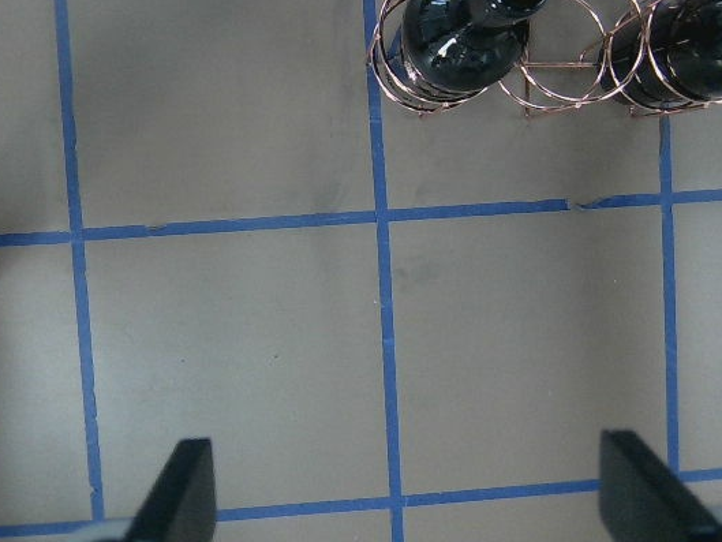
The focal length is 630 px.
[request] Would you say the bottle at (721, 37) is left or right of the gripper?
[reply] right
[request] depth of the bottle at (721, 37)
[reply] 0.358 m
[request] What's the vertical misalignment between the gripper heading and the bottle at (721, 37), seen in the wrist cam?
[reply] up by 0.140 m
